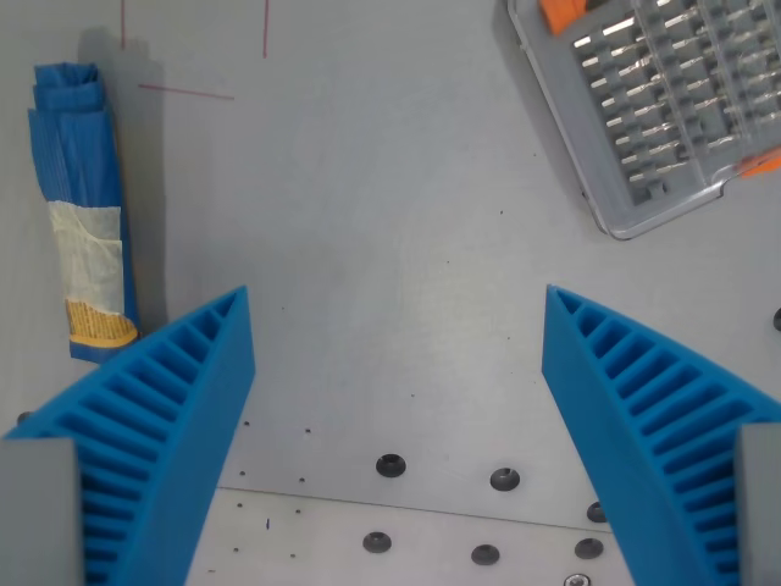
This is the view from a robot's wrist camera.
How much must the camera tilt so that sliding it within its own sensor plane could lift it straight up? 65 deg
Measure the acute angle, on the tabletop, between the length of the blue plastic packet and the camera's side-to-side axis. 87 deg
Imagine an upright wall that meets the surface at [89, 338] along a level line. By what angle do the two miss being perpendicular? 20 deg
